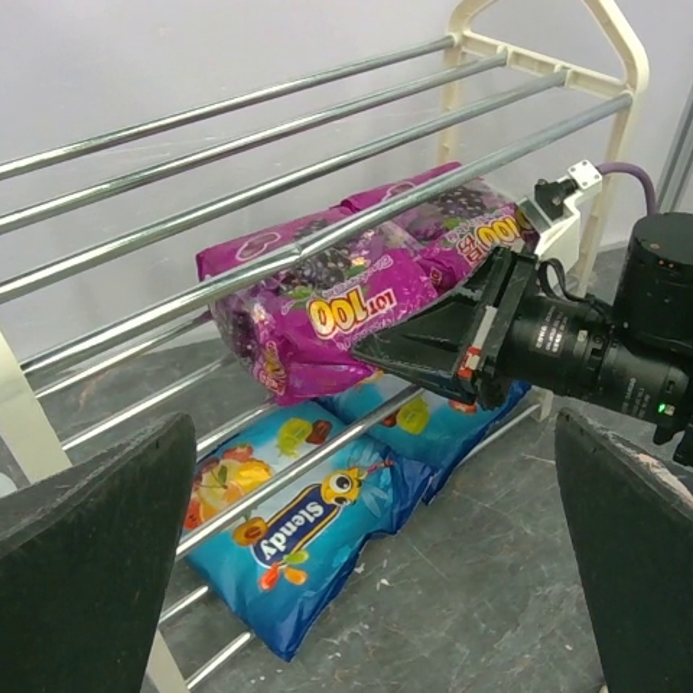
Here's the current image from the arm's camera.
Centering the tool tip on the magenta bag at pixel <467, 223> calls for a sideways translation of 7.4 centimetres to the right.
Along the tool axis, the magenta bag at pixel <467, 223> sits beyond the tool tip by 32.0 centimetres.
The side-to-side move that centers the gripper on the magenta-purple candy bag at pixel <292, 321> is 5.5 centimetres to the left.
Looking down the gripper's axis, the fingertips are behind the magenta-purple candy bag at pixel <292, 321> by 19.5 centimetres.
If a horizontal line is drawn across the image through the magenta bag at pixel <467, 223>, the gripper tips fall below it.
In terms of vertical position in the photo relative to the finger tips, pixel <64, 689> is further down.
